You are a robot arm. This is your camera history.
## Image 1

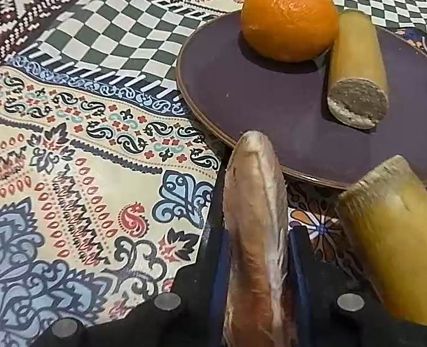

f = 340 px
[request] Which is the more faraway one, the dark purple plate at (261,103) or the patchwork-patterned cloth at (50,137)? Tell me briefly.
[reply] The farther one is the dark purple plate.
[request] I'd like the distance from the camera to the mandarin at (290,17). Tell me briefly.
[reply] About 19.1 centimetres from the camera.
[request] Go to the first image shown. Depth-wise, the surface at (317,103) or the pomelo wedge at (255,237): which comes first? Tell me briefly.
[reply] Pretty sure it's the pomelo wedge at (255,237).
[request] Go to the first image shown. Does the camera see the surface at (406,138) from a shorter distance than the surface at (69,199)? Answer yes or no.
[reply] No
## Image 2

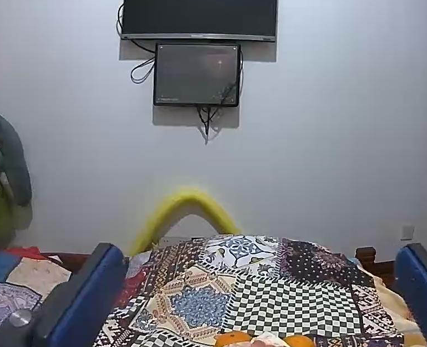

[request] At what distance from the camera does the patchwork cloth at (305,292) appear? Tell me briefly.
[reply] The depth is 71.6 centimetres.
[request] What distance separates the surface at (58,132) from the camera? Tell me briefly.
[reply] Somewhere near 162.2 centimetres.
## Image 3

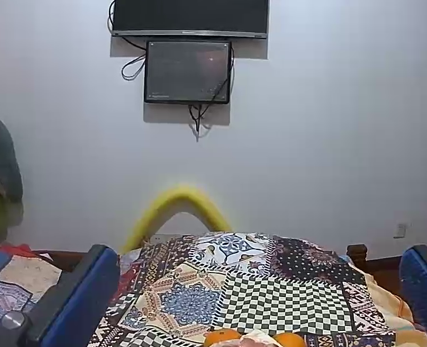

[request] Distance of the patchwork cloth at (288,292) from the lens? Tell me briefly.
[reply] I'd say 71.2 centimetres.
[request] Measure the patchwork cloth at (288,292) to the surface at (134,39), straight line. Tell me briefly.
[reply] 133.3 centimetres
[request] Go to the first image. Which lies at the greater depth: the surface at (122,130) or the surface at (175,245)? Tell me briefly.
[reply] I'd go with the surface at (122,130).
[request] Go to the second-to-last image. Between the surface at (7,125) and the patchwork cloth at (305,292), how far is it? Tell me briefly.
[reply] About 157.2 centimetres, straight-line.
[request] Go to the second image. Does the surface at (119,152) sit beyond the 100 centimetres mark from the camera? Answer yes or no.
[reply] Yes
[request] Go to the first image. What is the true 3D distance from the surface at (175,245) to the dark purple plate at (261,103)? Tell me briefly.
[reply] approx 9.5 centimetres
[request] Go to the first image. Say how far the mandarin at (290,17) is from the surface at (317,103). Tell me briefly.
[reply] Close to 5.6 centimetres.
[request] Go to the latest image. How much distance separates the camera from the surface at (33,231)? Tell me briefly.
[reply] I'd estimate 171.1 centimetres.
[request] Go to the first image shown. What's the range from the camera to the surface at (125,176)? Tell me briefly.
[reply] It's 16.1 centimetres away.
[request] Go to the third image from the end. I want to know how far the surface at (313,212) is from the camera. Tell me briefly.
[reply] Its depth is about 15.9 centimetres.
